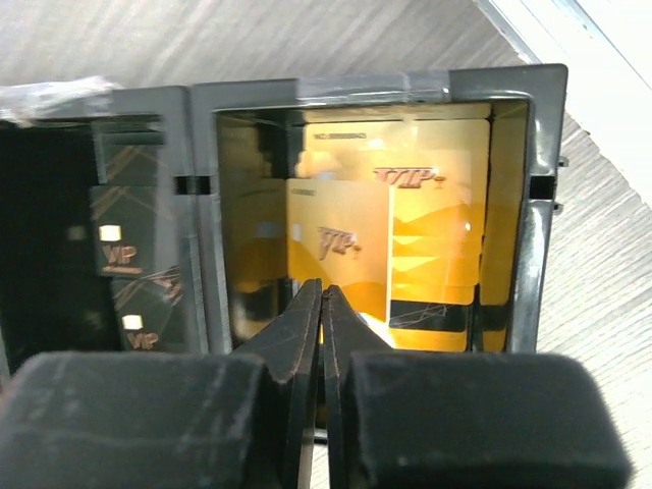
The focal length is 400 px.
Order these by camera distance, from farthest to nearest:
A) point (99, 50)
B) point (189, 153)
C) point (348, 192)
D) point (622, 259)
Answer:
point (99, 50)
point (622, 259)
point (348, 192)
point (189, 153)

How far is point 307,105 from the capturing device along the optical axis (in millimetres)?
127

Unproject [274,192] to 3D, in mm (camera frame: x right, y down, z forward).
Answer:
(-25, -25, 192)

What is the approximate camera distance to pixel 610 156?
0.180 meters

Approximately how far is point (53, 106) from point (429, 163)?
0.511ft

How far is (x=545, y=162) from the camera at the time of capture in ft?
0.380

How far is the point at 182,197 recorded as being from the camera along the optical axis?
146 mm

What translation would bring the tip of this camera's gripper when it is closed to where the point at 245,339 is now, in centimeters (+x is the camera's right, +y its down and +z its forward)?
(-3.2, 2.2, 1.9)

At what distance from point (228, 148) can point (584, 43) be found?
0.178 meters

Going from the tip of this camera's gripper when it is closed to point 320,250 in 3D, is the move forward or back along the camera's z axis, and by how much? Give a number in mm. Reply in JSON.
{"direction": "forward", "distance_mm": 36}

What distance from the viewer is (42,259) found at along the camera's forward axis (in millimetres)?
205

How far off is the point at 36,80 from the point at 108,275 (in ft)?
0.415

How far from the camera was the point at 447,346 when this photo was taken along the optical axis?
0.206 meters

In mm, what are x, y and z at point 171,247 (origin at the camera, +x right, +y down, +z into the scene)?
(-90, 2, 228)

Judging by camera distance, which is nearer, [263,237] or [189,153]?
[189,153]

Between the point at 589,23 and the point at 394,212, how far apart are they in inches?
5.26

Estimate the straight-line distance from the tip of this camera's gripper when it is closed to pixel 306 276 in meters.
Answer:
0.050

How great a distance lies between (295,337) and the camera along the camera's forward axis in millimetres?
92

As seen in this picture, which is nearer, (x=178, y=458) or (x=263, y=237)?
(x=178, y=458)

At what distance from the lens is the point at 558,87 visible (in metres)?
0.110

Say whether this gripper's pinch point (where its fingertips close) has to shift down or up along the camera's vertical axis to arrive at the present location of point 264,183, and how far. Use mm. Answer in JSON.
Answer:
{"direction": "up", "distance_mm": 45}

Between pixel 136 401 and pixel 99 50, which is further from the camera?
pixel 99 50

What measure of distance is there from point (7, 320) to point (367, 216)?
17.9 cm

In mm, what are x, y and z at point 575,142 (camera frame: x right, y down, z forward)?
(114, -47, 182)

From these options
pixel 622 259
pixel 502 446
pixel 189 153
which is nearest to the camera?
pixel 502 446

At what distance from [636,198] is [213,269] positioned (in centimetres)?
19.0

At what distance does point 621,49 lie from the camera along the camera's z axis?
0.628 feet
